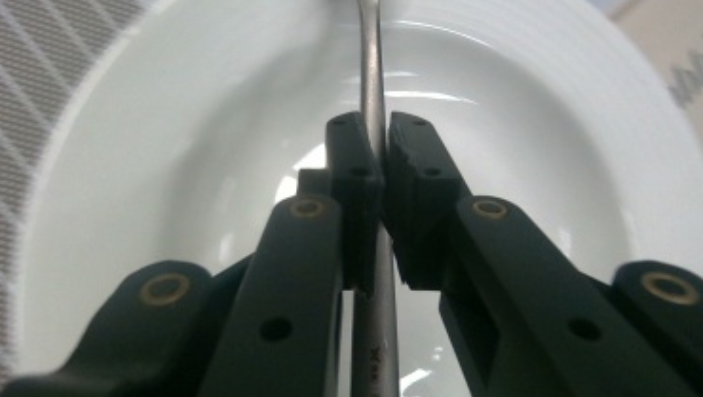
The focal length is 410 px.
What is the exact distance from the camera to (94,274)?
0.111 metres

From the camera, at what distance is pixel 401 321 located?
0.482 ft

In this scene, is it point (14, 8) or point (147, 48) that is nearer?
point (147, 48)

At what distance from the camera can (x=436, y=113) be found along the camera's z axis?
0.515 feet

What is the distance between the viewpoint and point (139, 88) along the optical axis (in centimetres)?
11.1

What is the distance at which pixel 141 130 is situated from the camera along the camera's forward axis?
0.114 m

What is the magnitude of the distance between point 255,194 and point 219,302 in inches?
3.14

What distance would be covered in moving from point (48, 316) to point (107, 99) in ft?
0.190

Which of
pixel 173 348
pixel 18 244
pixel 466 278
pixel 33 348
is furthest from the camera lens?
pixel 18 244

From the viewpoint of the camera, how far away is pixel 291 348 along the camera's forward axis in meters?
0.051

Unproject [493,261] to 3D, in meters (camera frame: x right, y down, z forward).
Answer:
(0.022, 0.010, 0.065)

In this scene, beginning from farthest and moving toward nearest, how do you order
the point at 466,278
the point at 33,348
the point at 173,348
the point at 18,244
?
the point at 18,244
the point at 33,348
the point at 466,278
the point at 173,348

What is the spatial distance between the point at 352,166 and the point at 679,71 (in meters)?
0.193

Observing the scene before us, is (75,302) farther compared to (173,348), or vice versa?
(75,302)

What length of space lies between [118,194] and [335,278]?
0.265ft

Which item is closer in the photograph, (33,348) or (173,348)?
(173,348)

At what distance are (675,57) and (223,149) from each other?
0.208 m

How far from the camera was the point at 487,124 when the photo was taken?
158 mm

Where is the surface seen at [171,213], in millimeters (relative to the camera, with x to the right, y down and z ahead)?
(-55, 5, 127)

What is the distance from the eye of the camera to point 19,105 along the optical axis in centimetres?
13.2

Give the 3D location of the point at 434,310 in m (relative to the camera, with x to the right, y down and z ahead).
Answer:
(0.030, 0.040, 0.150)

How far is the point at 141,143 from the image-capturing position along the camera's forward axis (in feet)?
0.376
